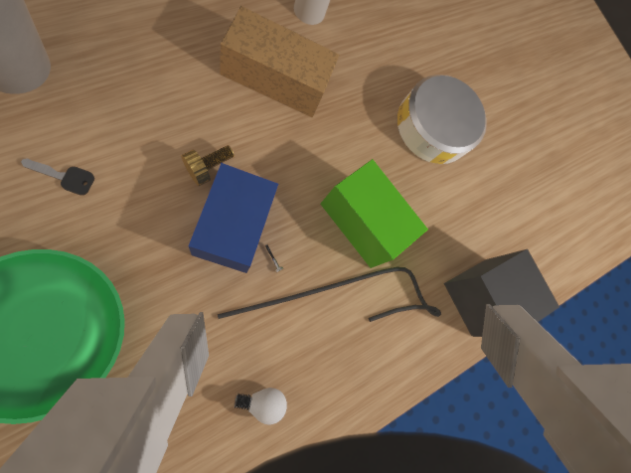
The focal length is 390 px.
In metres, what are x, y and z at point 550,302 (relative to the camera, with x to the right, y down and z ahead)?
(0.200, 0.056, 0.334)

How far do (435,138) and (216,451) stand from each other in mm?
327

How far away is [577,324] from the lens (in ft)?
4.21

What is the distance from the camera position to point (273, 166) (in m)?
0.36

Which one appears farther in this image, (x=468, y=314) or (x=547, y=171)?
(x=547, y=171)

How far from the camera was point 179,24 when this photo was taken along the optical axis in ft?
1.22

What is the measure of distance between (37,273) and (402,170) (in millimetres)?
326

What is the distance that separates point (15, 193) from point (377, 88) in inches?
13.32

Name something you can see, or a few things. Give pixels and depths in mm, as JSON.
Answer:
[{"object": "block", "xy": [233, 219], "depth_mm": 300}, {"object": "bulb", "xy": [263, 404], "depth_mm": 291}, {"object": "bolt", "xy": [273, 258], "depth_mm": 337}, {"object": "bowl", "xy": [52, 330], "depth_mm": 287}]

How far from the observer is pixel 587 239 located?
43.1 cm

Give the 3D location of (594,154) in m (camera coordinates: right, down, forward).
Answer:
(0.329, -0.097, 0.462)

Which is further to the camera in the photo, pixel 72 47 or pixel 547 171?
pixel 547 171

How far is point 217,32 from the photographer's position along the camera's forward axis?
37.8 centimetres

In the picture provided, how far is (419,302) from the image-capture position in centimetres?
36.6

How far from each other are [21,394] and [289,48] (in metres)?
0.34

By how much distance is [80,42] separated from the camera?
13.54 inches

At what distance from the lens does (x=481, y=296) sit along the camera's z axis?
1.095 feet

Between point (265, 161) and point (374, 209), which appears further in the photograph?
point (265, 161)
